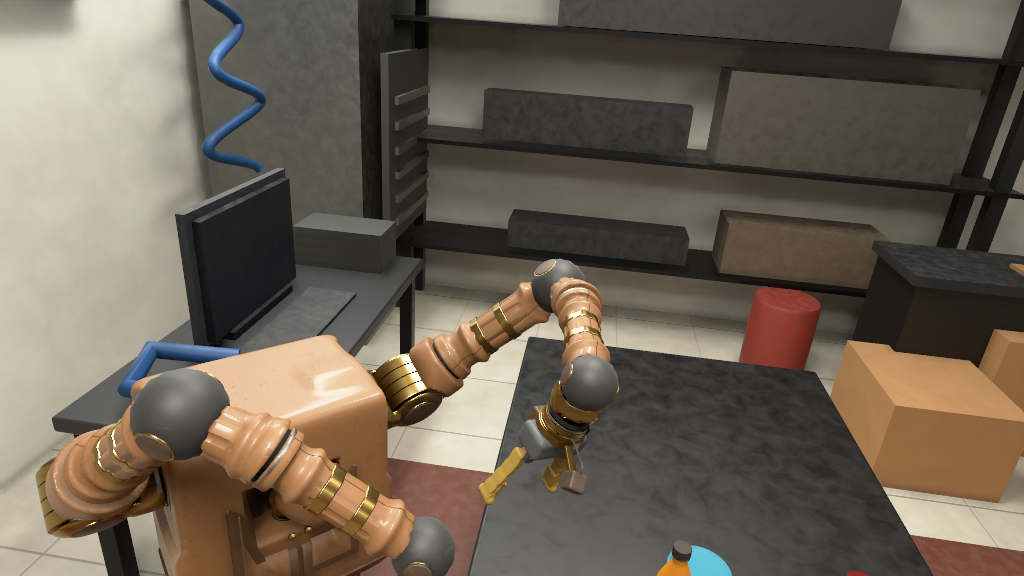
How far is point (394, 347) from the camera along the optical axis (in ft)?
12.209

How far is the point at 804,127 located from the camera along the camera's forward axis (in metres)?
3.477

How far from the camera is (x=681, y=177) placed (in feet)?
13.336

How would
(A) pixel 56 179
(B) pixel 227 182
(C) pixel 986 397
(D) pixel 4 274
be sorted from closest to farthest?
1. (D) pixel 4 274
2. (A) pixel 56 179
3. (C) pixel 986 397
4. (B) pixel 227 182

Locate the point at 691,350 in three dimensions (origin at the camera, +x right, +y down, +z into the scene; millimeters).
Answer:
(1100, 383, 3933)

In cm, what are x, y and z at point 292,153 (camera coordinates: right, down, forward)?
(-114.0, -69.8, 333.1)

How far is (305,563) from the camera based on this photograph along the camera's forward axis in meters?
1.000

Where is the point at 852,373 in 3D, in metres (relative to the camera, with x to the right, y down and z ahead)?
(1.668, 0.419, 3.143)

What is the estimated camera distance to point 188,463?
827 millimetres

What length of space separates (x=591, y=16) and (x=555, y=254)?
1.362 meters

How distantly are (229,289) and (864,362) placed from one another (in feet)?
9.140

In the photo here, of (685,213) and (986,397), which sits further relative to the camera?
(685,213)

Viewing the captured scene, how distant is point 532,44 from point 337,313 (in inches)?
89.54

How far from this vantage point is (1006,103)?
353.7 cm

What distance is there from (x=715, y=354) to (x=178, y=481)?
138.03 inches

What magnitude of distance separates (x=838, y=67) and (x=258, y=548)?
3.929 m

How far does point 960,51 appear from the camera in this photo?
11.762 ft

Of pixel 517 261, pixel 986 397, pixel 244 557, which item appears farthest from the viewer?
pixel 517 261

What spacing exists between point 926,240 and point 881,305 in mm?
1001

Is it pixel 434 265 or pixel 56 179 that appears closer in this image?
pixel 56 179

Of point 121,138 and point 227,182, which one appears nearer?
point 121,138

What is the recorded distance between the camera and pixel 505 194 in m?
4.268

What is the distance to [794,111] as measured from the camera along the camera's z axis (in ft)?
11.330
